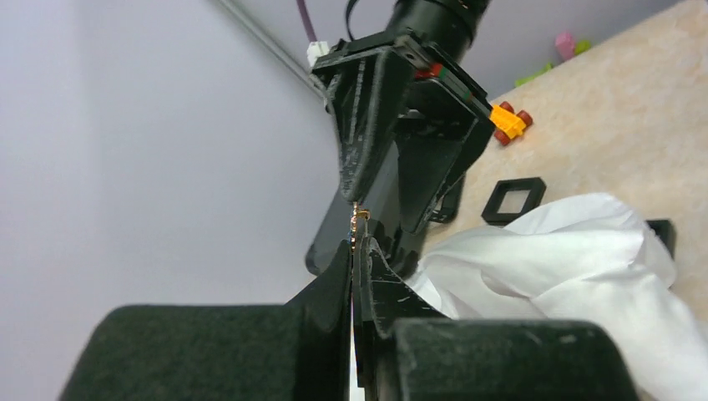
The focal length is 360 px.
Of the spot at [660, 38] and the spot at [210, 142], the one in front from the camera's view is the spot at [660, 38].
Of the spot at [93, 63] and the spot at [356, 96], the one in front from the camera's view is the spot at [356, 96].
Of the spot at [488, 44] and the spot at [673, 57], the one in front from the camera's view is the spot at [673, 57].
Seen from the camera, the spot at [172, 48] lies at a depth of 28.5 in.
